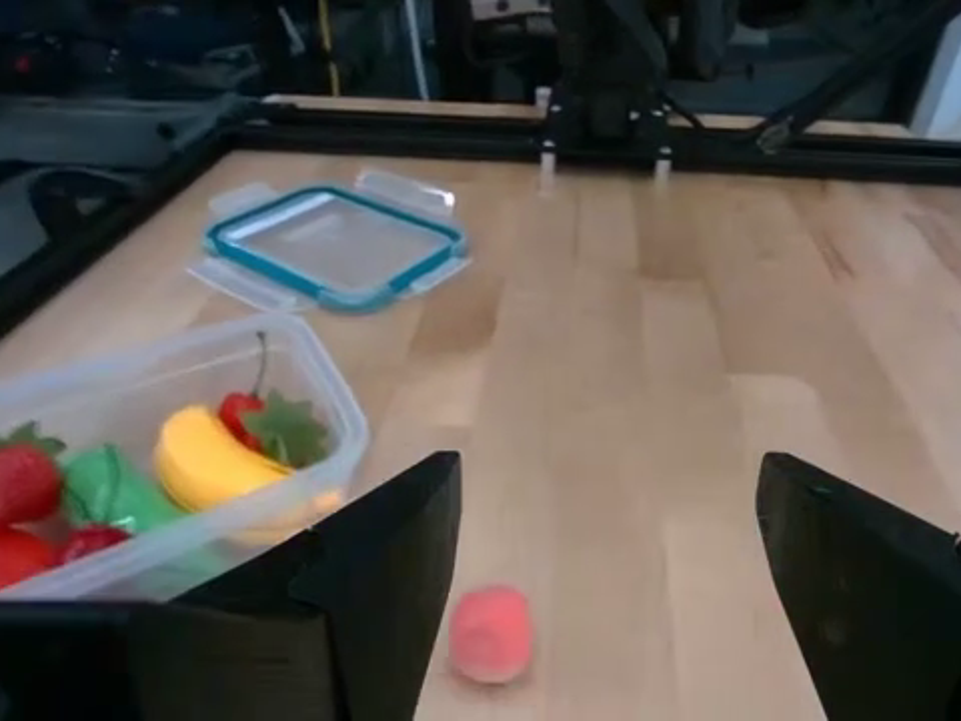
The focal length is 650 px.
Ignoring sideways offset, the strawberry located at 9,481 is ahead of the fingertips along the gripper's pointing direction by 11.7 cm.
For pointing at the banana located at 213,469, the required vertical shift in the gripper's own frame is down.
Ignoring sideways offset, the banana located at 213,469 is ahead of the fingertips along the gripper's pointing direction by 13.5 cm.
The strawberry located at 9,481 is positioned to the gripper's left.
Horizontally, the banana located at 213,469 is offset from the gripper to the left.
